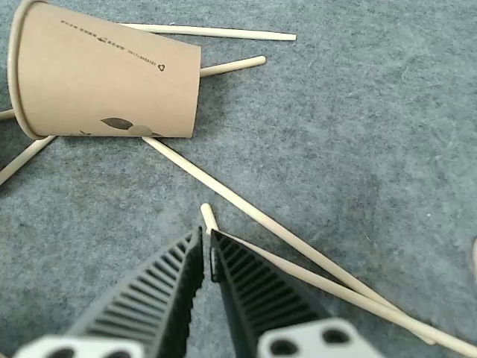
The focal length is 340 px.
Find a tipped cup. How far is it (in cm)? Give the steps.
Location: (104, 79)
Edge pixels: (104, 20), (104, 136)
Apparent size = 136 - 20 = 116 px
Real size ≈ 5.0 cm
Distance from the camera = focal length × real size / apparent size = 340 × 5.0 / 116 = 14.7 cm
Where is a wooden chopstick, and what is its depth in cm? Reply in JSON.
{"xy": [209, 218], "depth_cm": 16.5}
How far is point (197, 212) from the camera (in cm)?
16.8
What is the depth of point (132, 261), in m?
0.158
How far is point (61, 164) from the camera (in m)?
0.171
